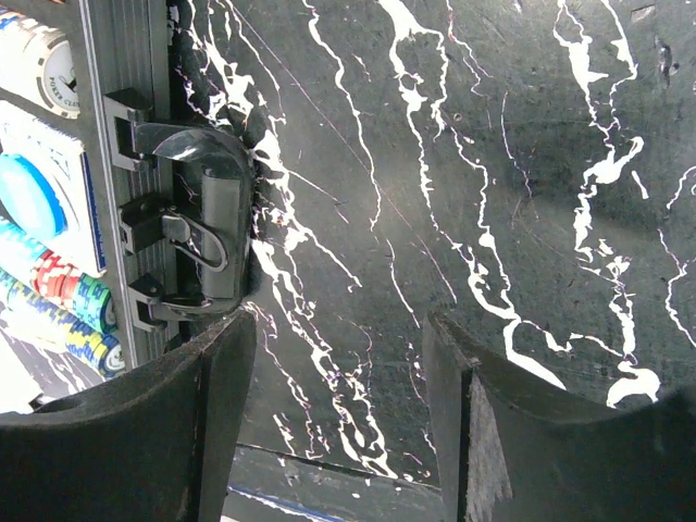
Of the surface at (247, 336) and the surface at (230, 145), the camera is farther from the surface at (230, 145).
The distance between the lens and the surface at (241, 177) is 25 centimetres.
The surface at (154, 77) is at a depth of 24 centimetres.
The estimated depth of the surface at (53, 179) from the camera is 26 centimetres.
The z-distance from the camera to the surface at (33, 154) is 26 centimetres.
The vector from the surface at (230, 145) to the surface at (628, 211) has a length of 18 centimetres.
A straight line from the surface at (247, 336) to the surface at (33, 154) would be 20 centimetres long.
